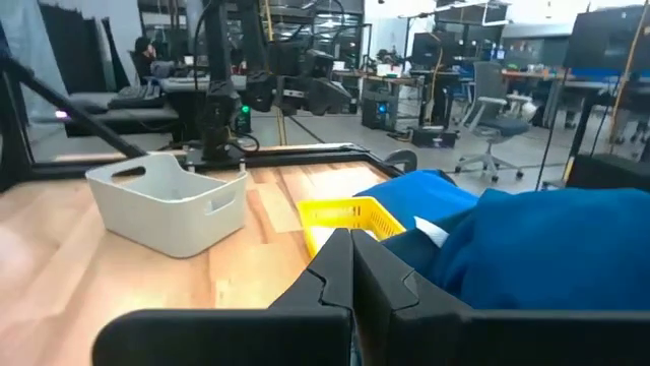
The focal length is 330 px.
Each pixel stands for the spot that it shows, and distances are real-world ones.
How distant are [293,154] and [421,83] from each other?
3.928 metres

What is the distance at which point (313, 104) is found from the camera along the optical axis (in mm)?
607

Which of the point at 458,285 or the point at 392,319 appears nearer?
the point at 392,319

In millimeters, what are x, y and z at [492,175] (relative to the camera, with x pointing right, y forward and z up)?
(1767, 3393, 97)

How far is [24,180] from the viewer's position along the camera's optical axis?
0.609 m

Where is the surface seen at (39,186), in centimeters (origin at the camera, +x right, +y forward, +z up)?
(-51.7, 59.4, -0.3)

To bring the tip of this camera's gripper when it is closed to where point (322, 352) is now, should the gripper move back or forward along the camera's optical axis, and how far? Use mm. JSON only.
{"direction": "back", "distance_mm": 73}

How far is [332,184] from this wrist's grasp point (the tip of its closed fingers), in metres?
0.565

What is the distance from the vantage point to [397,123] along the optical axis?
467.5 cm

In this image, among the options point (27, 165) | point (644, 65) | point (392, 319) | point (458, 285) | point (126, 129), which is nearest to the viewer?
point (392, 319)

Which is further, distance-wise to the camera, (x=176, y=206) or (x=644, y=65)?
(x=644, y=65)

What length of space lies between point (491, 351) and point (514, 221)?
6.57 inches

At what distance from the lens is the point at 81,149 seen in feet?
2.591

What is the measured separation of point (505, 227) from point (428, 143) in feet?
13.979

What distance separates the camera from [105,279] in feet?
1.194

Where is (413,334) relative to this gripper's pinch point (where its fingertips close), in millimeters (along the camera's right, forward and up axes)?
(5, -55, -6)

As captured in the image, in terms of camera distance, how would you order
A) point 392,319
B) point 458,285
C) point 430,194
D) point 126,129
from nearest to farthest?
point 392,319
point 458,285
point 430,194
point 126,129

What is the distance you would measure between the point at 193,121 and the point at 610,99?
3.148 metres

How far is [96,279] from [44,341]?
0.282ft

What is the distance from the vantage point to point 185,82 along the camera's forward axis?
1.005 metres

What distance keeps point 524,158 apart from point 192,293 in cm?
437.0

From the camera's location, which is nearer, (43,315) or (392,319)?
(392,319)

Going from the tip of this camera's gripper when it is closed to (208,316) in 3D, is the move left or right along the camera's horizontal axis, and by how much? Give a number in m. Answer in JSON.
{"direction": "left", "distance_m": 0.023}

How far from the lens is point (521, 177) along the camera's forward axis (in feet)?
11.125

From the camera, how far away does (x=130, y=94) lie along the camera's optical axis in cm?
112.2

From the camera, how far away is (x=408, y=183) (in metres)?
0.497

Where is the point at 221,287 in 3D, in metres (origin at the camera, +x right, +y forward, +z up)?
(-0.111, 0.363, -0.113)
